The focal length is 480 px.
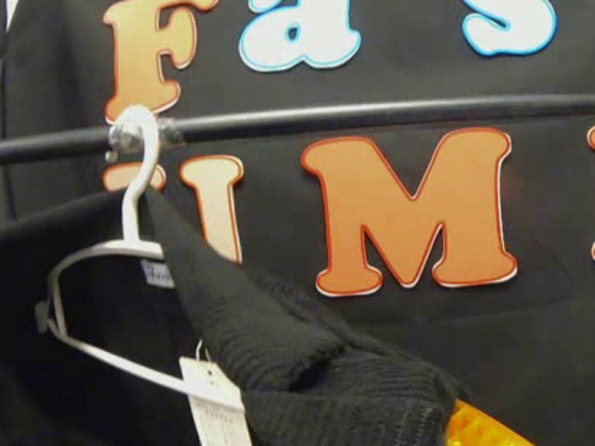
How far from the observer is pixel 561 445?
78.2cm

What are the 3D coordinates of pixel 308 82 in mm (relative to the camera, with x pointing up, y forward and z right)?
(305, 854, 13)

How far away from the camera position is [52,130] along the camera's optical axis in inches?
37.68

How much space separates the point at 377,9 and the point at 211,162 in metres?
0.478

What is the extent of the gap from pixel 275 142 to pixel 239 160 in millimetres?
81

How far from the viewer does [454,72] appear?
79.8cm

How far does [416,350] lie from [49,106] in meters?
1.007

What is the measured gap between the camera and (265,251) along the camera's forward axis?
2.851 feet

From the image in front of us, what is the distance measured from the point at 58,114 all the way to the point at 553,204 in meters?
1.101

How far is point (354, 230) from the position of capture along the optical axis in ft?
2.719

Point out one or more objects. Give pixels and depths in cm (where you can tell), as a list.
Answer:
- hanger (122, 247)
- rail (381, 114): 30.8 cm
- garment (337, 396)

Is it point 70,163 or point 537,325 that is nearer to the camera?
point 537,325

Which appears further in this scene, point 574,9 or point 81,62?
point 81,62

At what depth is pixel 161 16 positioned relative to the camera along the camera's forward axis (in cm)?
91.1

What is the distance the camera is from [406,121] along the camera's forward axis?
0.310 m

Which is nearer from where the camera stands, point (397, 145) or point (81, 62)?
point (397, 145)

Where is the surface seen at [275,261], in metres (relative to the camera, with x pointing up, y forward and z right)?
(-0.083, 0.867, -0.044)

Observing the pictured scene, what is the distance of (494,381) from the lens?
0.801 m
